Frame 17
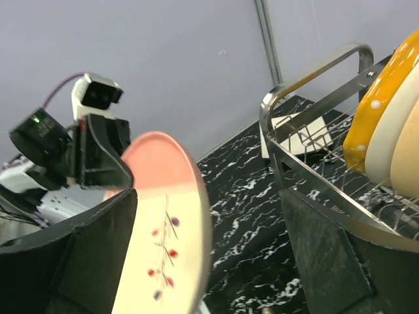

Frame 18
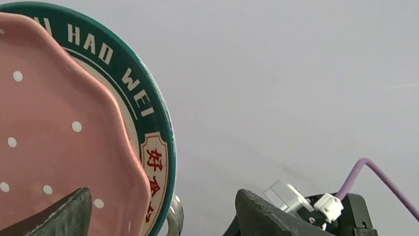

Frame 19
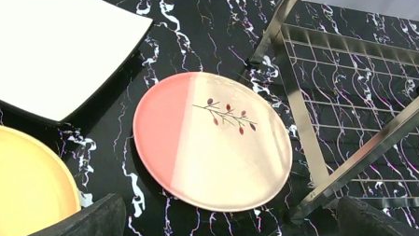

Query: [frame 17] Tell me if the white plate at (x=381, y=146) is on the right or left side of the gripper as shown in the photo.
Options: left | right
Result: right
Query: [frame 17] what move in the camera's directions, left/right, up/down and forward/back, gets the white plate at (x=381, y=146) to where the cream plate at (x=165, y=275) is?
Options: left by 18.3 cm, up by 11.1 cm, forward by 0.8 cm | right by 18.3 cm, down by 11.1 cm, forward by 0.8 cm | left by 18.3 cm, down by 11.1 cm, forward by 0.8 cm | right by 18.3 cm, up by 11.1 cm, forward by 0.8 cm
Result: left by 18.3 cm, down by 11.1 cm, forward by 0.8 cm
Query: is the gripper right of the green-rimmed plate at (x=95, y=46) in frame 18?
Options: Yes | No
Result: Yes
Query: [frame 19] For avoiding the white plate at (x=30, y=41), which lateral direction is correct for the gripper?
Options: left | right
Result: right
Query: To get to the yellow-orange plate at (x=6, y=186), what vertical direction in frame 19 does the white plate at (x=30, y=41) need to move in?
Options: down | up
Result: down
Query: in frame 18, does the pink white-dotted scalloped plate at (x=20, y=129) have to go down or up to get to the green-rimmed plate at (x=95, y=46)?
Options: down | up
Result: up
